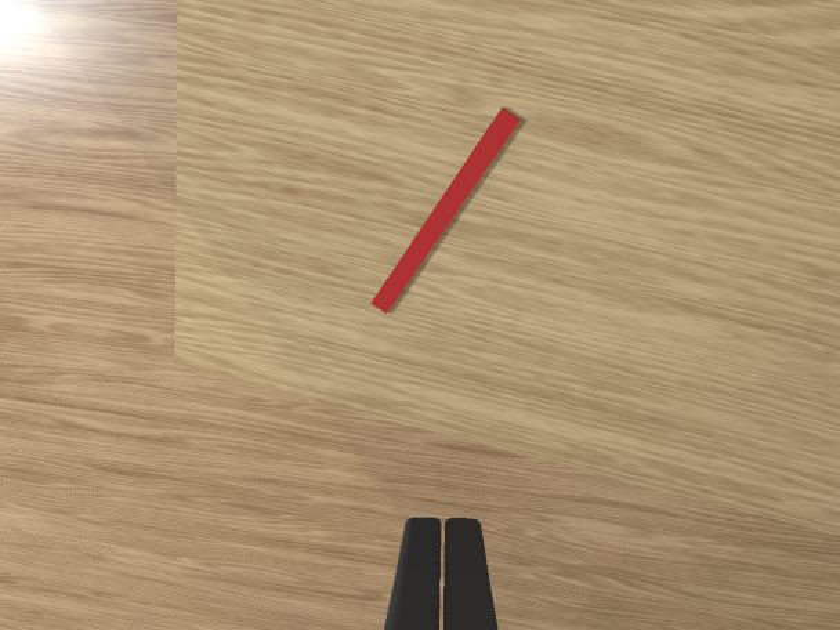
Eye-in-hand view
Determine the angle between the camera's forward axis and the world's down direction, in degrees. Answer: approx. 28°
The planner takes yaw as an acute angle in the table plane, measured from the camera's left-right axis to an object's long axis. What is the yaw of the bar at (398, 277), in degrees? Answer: approx. 58°
